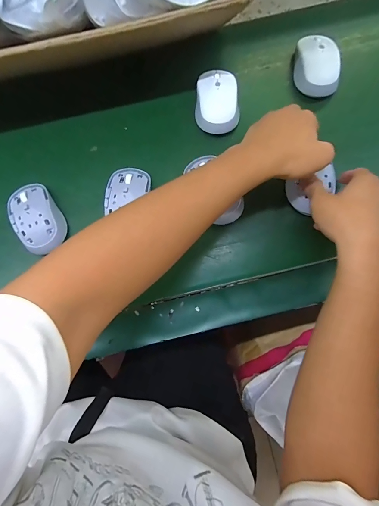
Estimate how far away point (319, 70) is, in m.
0.425
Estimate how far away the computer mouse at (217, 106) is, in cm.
44.0
